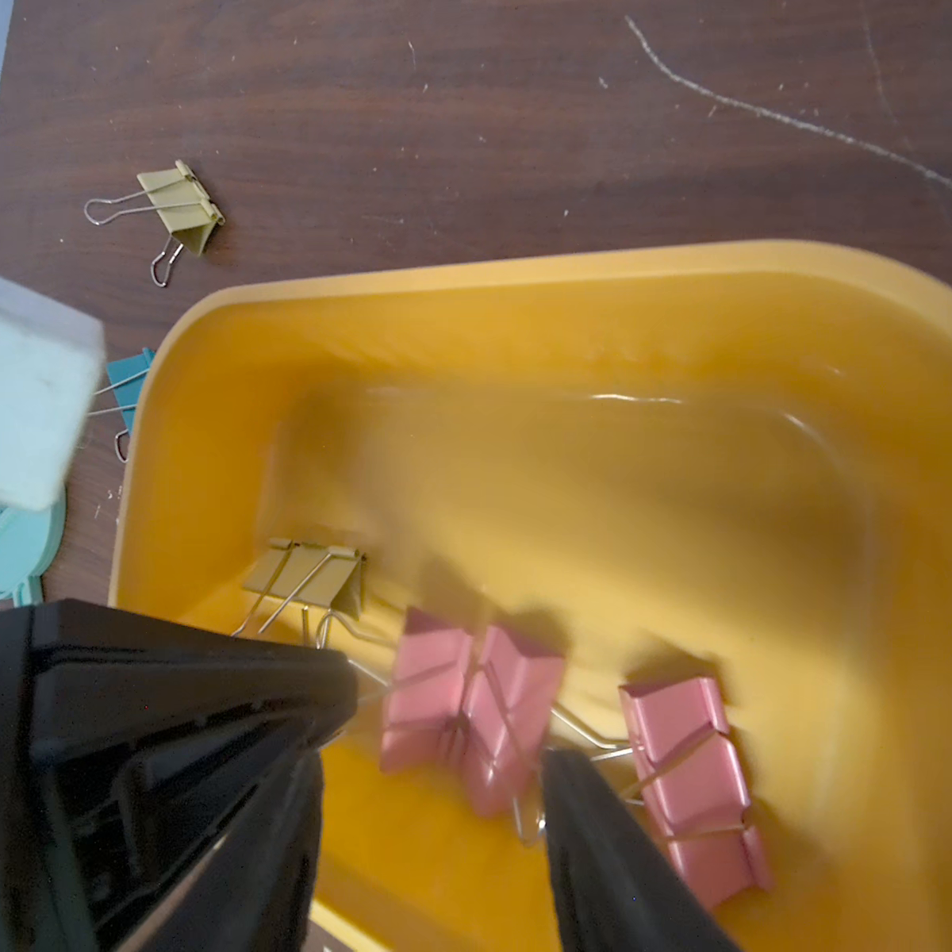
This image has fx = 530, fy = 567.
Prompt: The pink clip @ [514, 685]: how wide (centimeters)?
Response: About 2.7 cm

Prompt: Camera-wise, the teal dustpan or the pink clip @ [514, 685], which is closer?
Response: The pink clip

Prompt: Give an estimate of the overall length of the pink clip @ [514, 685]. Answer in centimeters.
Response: About 5.7 cm

